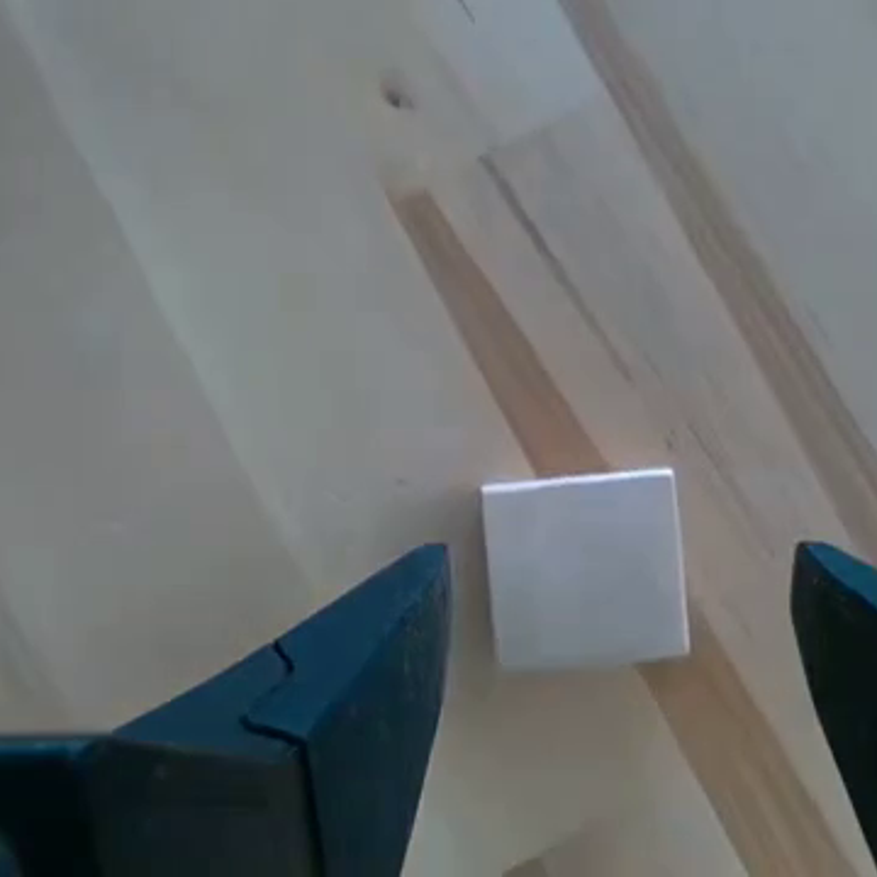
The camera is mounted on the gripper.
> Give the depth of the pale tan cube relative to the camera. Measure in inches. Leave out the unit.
5.2
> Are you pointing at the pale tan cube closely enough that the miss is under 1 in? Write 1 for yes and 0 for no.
1
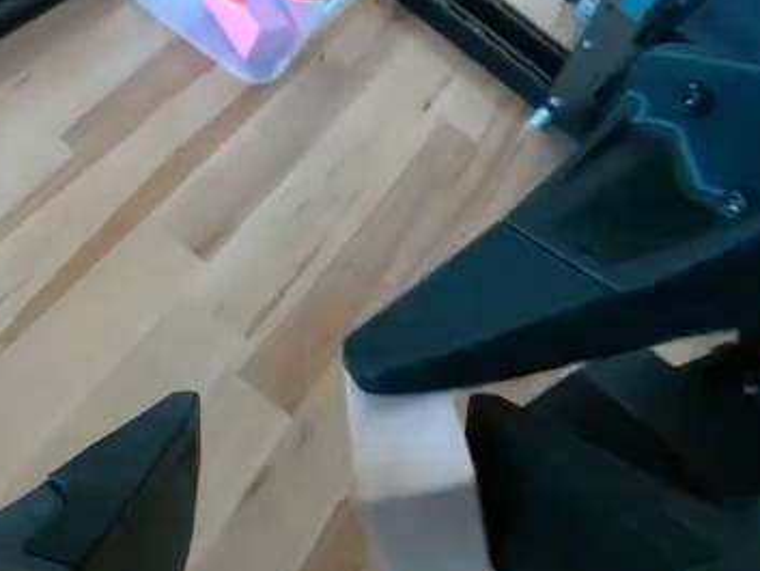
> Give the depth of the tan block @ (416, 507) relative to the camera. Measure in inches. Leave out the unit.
3.7
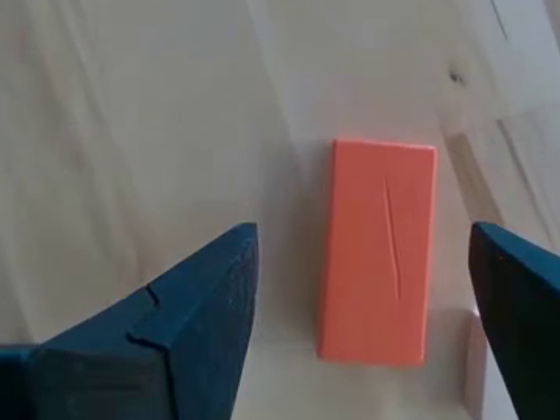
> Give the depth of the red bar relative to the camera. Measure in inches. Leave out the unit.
5.3
